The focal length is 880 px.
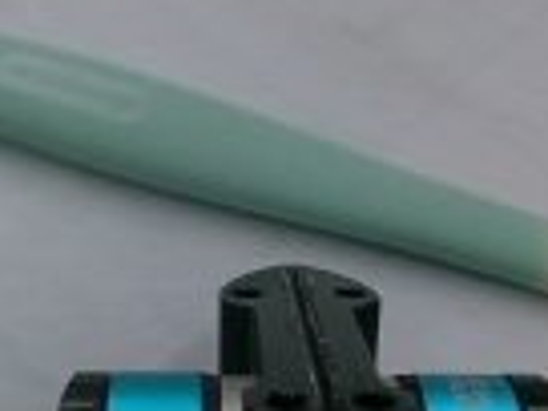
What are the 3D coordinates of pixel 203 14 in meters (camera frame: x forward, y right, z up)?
(0.154, -0.012, 0.032)

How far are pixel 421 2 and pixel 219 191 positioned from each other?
5.7 cm

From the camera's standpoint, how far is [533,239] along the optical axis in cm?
13.0

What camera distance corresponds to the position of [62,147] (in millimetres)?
132

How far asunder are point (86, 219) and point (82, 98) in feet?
0.065

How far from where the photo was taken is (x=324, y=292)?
0.318 feet

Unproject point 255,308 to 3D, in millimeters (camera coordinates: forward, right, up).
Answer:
(93, -2, -11)

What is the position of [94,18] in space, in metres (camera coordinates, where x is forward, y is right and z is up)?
(0.151, -0.031, 0.032)

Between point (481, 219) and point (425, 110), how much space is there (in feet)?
0.080

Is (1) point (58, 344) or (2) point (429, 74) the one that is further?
(2) point (429, 74)

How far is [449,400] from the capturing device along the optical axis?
0.080 m

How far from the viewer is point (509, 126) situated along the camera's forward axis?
0.146 meters

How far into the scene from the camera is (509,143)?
0.144 meters

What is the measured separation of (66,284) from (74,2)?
0.185ft

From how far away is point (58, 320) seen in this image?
0.384 ft

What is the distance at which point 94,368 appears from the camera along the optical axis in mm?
113

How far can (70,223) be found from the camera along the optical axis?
0.126 meters

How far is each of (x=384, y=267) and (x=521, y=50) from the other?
0.052 meters
